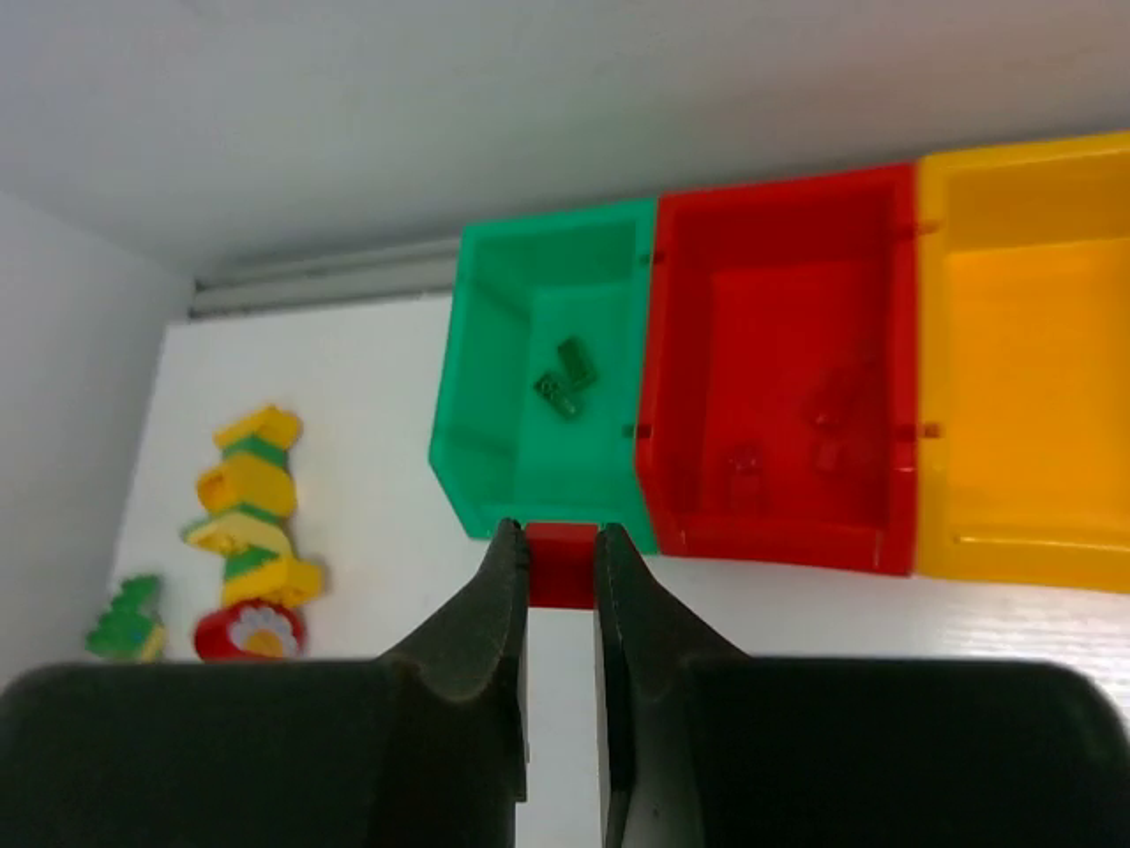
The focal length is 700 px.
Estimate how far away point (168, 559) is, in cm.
57.9
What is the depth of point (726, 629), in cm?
37.0
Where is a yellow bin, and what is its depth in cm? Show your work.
Location: (1026, 221)
Edge pixels: (1024, 145), (1024, 582)
Span in pixels = 582 - 145 = 437 px
Actual span ≈ 18.2 cm
Distance from the camera = focal length × actual span / span in pixels = 700 × 18.2 / 437 = 29.2 cm
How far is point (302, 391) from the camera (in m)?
0.555
